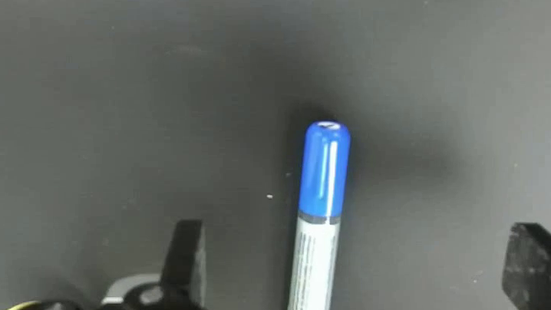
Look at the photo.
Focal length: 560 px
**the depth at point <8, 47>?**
23 centimeters.

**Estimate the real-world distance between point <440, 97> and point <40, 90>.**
17 centimeters.

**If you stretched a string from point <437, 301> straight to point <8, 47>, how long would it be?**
22 centimeters.

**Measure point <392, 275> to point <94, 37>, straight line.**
17 centimeters.

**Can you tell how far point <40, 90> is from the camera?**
24 centimeters.

